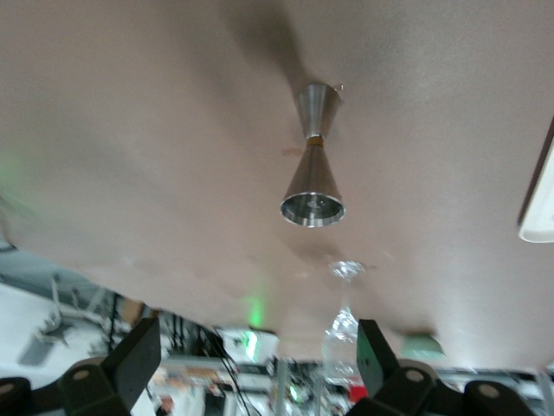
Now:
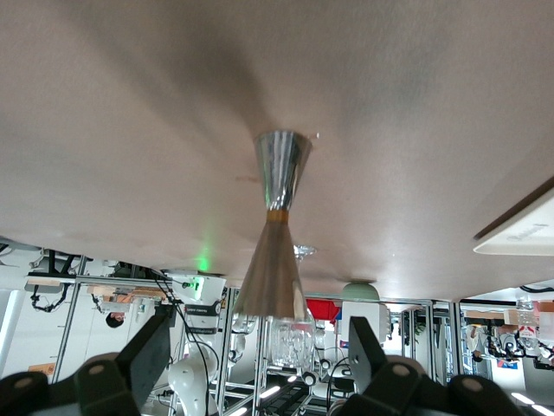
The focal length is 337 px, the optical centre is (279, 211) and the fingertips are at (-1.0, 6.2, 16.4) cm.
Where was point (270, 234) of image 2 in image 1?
[310, 156]
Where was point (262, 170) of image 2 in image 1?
[302, 116]
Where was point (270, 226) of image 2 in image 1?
[310, 149]
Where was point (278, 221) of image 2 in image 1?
[315, 144]
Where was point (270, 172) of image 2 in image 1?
[308, 114]
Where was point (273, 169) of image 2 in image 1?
[310, 111]
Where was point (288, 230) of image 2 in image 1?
[324, 154]
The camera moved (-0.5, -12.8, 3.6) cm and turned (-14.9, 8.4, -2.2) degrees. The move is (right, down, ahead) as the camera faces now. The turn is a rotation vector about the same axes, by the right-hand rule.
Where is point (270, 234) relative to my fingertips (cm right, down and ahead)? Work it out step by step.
Match in image 1: (310, 156)
Lens distortion: small
Without the rotation = (310, 156) rotated by (14.9, -8.4, 2.2) degrees = (265, 60)
Shift in y = 60 - 234 = -174 px
Pixels from centre = 60 - 211 = -151 px
Depth = (focal length * move down - pixels from centre * move ahead) / shift = (337 * (-12.8) - (-151) * 3.6) / (-174) = (-4313.6 - (-543.6)) / (-174) = -3770 / (-174) = 21.7 cm
Right of the camera = (x - centre x) * depth / focal length = (270 - 279) * 21.7 / 337 = -0.6 cm
Down from the camera = (y - centre y) * depth / focal length = (234 - 211) * 21.7 / 337 = 1.5 cm
From the fingertips = (right, down, depth) - fingertips = (-0.6, 1.5, 21.7) - (-1.0, 6.2, 16.4) = (0.4, -4.7, 5.3) cm
If I closed now, would that point be between the fingertips? no
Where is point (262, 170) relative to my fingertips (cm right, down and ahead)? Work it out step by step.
Match in image 1: (302, 116)
Lens distortion: small
Without the rotation = (302, 116) rotated by (14.9, -8.4, 2.2) degrees = (258, 11)
Shift in y = 11 - 170 = -159 px
Pixels from centre = 11 - 211 = -200 px
Depth = (focal length * move down - pixels from centre * move ahead) / shift = (337 * (-12.8) - (-200) * 3.6) / (-159) = (-4313.6 - (-720)) / (-159) = -3593.6 / (-159) = 22.6 cm
Right of the camera = (x - centre x) * depth / focal length = (262 - 279) * 22.6 / 337 = -1.1 cm
Down from the camera = (y - centre y) * depth / focal length = (170 - 211) * 22.6 / 337 = -2.7 cm
From the fingertips = (right, down, depth) - fingertips = (-1.1, -2.7, 22.6) - (-1.0, 6.2, 16.4) = (-0.1, -8.9, 6.2) cm
If I closed now, would that point be between the fingertips? no
